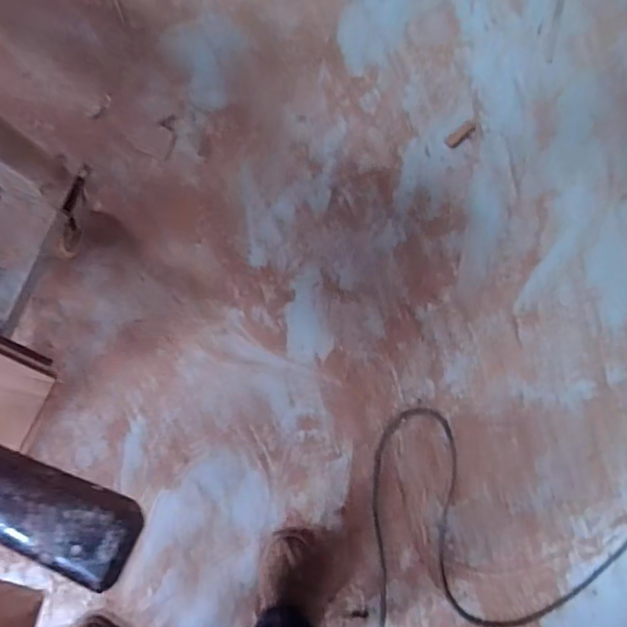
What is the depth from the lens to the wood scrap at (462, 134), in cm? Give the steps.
Edge pixels: (447, 145), (475, 122)
Actual span across the view ≈ 7.2 cm
Span in the image = sqrt((475 - 447)^2 + (145 - 122)^2) = 36 px
Focal length ≈ 550 px
Depth = focal length * actual span / span in the image = 550 * 7.2 / 36 = 110.0 cm
